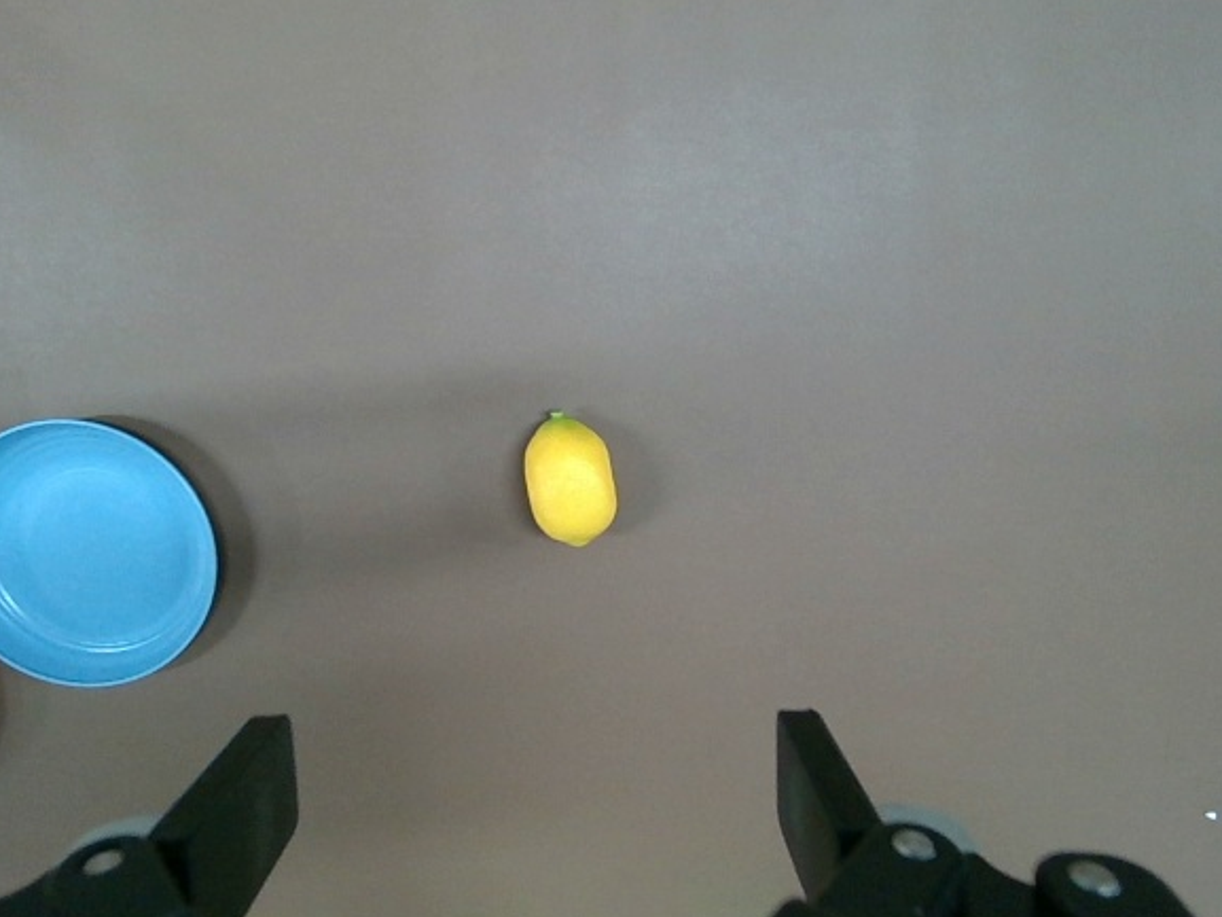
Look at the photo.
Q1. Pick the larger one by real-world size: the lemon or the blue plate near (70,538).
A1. The blue plate.

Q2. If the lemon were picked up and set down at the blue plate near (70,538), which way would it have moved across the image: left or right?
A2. Left.

